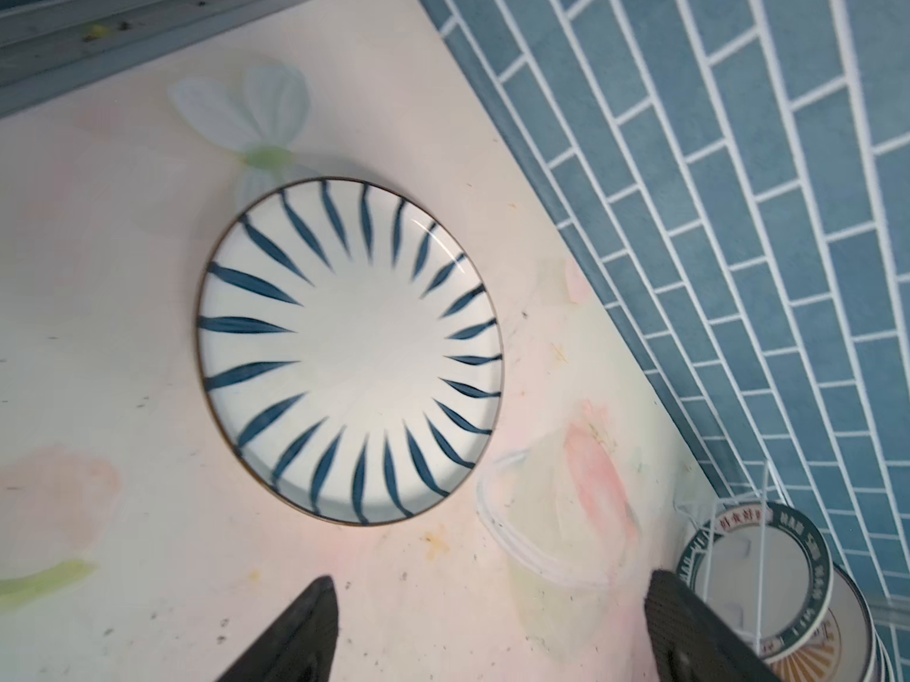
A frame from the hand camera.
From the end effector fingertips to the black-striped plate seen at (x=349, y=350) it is 7.6 inches.
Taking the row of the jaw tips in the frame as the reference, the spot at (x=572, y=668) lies below it.
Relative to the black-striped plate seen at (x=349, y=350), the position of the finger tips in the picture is lower.
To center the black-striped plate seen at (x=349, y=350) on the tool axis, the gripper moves 3.5 inches left and 0.8 inches down.
